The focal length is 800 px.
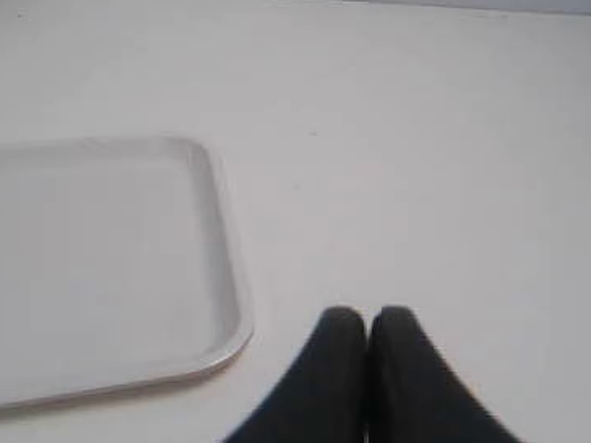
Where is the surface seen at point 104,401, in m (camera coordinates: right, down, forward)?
(-0.077, 0.073, 0.337)

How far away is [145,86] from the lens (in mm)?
558

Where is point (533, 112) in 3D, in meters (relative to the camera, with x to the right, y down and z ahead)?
(0.165, -0.076, 0.544)

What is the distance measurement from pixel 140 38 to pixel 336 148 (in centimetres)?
21.2

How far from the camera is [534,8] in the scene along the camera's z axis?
683 mm

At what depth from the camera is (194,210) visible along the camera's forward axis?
0.44 meters

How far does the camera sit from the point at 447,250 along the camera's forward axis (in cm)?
42.0

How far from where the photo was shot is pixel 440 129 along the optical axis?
522 mm

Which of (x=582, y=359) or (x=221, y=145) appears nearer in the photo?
(x=582, y=359)

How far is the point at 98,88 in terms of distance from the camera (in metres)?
0.55

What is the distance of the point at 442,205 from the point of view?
452 mm

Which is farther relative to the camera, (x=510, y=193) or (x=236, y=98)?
(x=236, y=98)

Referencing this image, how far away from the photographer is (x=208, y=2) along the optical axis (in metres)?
0.68

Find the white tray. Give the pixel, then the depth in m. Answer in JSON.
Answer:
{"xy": [33, 266], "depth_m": 0.401}

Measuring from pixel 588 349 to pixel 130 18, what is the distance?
0.45 metres

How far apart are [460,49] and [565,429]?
37.1 cm

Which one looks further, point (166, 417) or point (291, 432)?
point (166, 417)

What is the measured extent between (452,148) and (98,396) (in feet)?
0.89
